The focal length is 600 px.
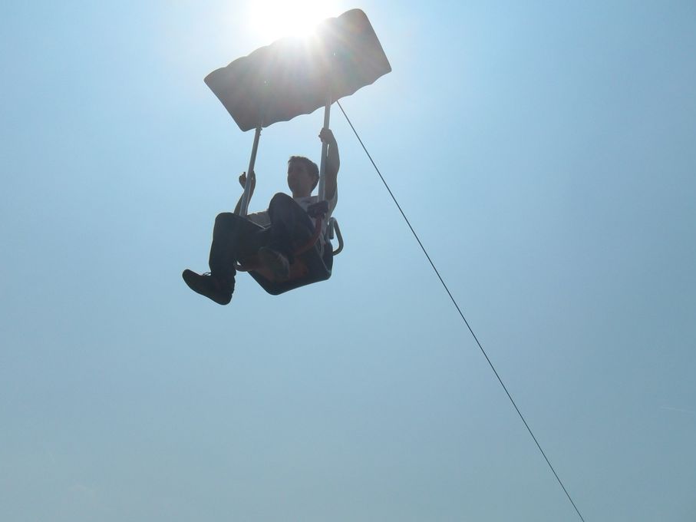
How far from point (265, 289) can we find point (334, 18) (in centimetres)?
203

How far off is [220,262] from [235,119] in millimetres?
1634

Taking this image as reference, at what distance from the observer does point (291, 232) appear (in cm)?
370

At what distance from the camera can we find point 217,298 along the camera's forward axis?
399 centimetres

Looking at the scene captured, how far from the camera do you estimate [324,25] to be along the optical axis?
4.46 metres

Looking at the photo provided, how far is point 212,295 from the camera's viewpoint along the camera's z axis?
13.0ft

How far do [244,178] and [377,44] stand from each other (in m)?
1.41

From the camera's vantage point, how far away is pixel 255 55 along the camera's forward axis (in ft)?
15.4

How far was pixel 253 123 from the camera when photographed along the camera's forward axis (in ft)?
16.5

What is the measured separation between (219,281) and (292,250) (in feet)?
1.83

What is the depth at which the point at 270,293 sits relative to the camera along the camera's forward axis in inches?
170

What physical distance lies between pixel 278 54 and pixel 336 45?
46cm

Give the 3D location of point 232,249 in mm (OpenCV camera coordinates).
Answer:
(-753, -72, 3918)

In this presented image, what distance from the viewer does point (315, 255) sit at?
3.85 metres

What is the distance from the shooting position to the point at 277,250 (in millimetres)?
3627

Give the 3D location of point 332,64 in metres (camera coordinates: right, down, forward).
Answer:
(-0.12, -1.51, 4.63)

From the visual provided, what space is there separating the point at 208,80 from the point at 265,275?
1758 mm

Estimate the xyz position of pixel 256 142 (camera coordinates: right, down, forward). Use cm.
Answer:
(-70, -91, 462)
